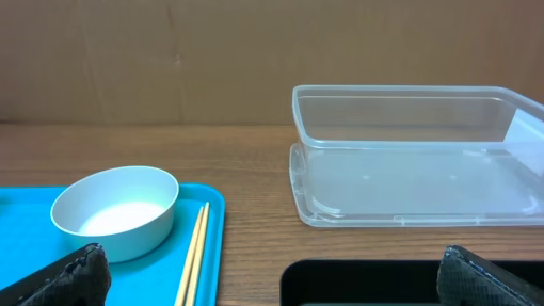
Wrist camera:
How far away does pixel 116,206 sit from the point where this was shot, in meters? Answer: 0.404 meters
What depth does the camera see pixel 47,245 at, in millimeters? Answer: 358 millimeters
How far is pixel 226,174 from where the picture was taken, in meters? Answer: 0.489 meters
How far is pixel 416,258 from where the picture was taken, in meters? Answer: 0.348 meters
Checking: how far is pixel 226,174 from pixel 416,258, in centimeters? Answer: 26.2 centimeters
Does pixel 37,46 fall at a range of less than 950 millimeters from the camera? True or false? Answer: true
